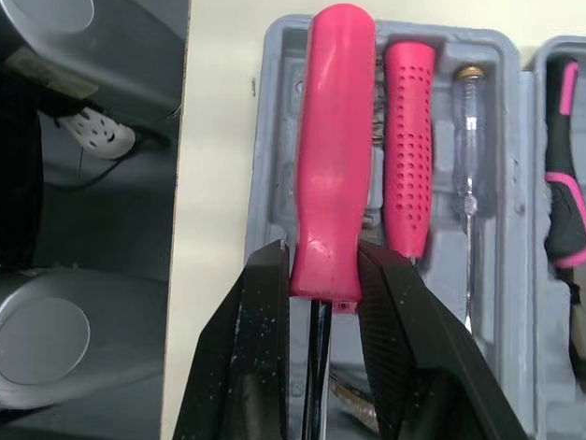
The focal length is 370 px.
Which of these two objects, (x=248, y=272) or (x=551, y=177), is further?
(x=551, y=177)

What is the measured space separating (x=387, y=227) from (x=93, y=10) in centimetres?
27.4

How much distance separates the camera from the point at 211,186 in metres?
0.184

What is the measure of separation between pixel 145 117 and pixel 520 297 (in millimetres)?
338

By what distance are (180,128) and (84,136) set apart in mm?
729

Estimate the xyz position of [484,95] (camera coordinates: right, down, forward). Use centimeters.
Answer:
(9.3, -6.0, 17.7)

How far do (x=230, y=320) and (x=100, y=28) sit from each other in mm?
301

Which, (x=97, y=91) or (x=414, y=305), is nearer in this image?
(x=414, y=305)

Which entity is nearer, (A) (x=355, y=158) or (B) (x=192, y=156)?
(A) (x=355, y=158)

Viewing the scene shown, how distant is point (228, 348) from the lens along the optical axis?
0.062 m

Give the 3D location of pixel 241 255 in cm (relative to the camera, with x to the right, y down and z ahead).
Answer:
(-2.5, 1.8, 18.0)

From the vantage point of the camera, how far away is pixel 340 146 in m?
0.095

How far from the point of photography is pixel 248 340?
0.060 m

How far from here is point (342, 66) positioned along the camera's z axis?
0.098 meters

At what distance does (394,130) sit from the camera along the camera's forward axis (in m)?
0.170

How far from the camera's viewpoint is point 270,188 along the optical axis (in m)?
0.168

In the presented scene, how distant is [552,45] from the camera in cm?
17.2

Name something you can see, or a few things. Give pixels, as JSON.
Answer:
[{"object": "thin clear tester screwdriver", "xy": [467, 163]}]
